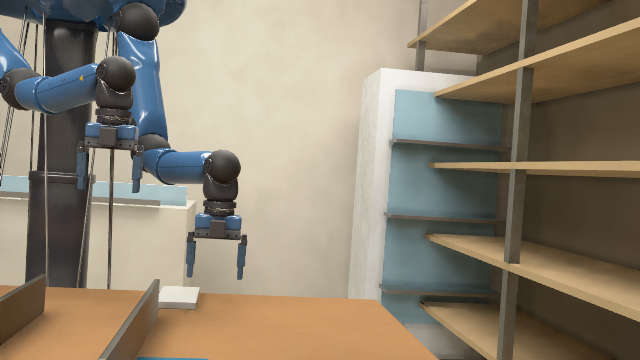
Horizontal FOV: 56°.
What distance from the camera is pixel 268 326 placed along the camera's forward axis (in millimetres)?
1107

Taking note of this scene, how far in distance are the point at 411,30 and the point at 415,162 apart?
54.19 inches

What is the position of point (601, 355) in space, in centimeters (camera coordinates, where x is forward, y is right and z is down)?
(284.3, 132.1, 82.3)

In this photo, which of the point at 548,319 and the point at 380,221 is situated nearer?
the point at 548,319

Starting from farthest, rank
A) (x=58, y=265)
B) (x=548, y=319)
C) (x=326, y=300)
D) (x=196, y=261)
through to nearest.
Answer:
1. (x=196, y=261)
2. (x=548, y=319)
3. (x=58, y=265)
4. (x=326, y=300)

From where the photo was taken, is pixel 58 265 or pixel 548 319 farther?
pixel 548 319

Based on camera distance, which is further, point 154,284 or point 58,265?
point 58,265

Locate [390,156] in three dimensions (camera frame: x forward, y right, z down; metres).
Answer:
(3.769, 0.438, -0.146)

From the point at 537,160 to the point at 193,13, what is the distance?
261.3cm

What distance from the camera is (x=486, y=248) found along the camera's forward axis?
10.346 feet

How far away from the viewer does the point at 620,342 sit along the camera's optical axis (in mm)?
2768

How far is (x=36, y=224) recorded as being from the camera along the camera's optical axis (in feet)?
5.664

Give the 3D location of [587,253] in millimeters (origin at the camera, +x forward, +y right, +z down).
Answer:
(3069, 1355, 372)

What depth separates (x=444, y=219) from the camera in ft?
11.925

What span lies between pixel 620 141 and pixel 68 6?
96.51 inches

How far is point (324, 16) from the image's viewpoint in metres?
4.569

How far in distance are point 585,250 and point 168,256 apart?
7.274 ft

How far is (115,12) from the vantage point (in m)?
1.579

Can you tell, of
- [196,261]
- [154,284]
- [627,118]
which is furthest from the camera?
[196,261]

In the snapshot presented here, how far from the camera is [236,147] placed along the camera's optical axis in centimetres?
450.3

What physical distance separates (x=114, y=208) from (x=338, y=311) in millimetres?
2377

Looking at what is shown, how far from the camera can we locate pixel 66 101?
50.10 inches

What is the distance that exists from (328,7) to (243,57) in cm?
74.8
